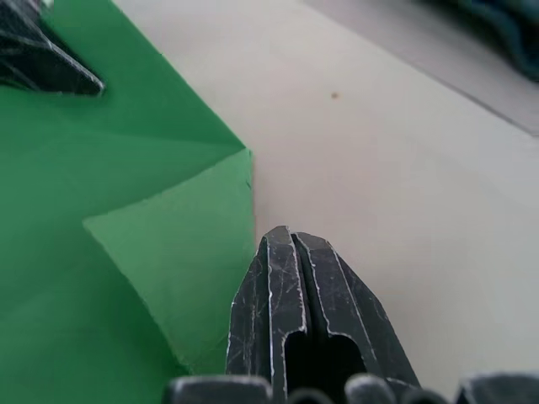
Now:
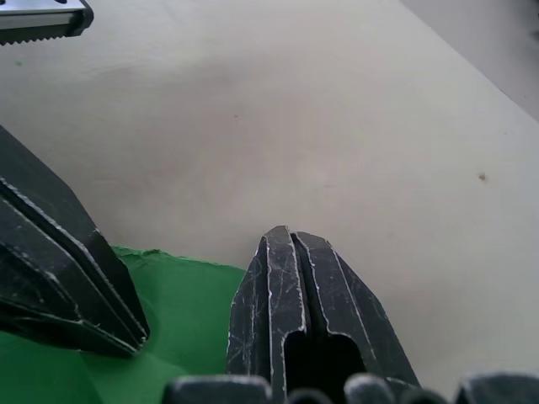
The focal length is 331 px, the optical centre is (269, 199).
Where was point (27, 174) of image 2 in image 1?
out of view
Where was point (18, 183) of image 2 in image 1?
out of view
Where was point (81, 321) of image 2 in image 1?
on the gripper
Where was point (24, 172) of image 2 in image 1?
out of view
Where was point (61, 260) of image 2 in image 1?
on the gripper
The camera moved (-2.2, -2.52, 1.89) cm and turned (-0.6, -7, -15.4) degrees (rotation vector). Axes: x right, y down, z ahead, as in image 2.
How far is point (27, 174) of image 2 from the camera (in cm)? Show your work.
Match in image 1: out of view, so can't triangulate
Estimated depth ≈ 7.0 cm
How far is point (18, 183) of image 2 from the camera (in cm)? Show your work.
Match in image 1: out of view, so can't triangulate
Estimated depth ≈ 6.7 cm
